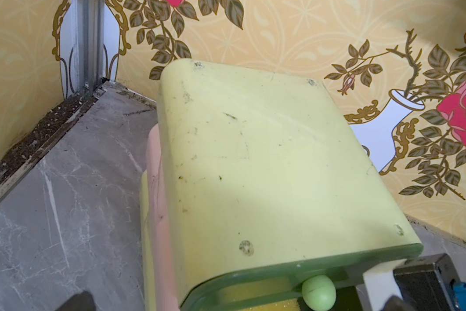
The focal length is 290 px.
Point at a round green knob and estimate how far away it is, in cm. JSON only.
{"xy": [316, 289], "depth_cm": 21.4}
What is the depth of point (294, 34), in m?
0.464
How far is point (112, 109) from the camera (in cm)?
52.7
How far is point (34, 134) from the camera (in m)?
0.484
